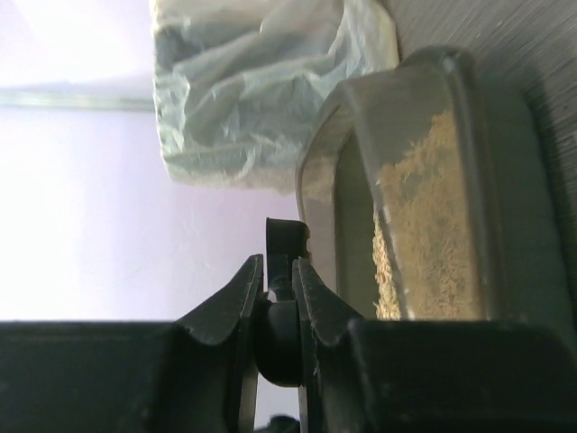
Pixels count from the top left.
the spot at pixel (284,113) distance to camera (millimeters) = 424
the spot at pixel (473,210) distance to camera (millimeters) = 170
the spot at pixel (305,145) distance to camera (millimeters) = 346
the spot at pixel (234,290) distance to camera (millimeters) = 103
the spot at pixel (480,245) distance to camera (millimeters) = 165
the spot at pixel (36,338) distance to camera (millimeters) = 33
